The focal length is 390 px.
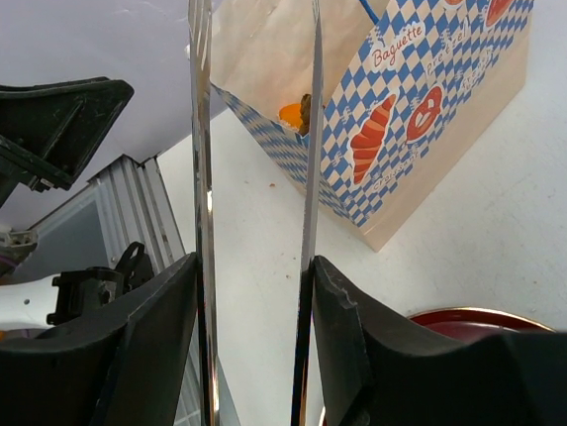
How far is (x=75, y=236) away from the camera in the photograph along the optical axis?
2.330 feet

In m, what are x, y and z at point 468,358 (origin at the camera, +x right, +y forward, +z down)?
(0.019, 0.039, 0.015)

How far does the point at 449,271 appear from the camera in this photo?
441 millimetres

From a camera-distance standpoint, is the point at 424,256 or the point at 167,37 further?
the point at 167,37

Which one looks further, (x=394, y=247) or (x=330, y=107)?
(x=394, y=247)

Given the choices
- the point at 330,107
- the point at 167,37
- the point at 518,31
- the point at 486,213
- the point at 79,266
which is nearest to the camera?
the point at 330,107

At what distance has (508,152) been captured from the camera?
18.25 inches

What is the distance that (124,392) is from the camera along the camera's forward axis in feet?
0.238

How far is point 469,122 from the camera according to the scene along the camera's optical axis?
1.417ft

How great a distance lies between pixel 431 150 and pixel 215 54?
232 millimetres

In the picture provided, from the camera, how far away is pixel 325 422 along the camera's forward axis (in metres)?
0.426

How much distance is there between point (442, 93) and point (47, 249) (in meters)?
0.728

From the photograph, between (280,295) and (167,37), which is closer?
(280,295)

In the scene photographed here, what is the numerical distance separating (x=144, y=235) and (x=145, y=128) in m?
0.191

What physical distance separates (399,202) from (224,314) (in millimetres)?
278

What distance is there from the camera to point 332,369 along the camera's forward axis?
100mm

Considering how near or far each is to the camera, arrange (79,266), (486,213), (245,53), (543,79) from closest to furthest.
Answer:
(245,53) < (486,213) < (543,79) < (79,266)

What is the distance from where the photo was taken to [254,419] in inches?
18.22

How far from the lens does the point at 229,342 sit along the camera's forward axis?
51.3 cm

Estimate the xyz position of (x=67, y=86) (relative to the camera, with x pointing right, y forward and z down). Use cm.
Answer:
(-13.9, 24.5, -8.2)

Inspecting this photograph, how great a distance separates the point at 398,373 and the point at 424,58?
29.9 cm

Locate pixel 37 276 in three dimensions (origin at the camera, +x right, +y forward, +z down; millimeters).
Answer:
(-467, 711, 121)

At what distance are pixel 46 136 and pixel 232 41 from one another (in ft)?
0.562
